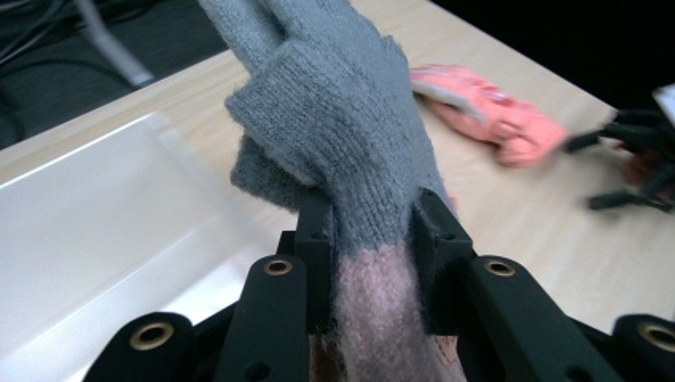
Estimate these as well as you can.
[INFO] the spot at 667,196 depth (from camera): 37.2 cm
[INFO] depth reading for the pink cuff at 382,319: 8.0 cm
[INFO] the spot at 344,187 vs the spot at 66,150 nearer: The spot at 344,187
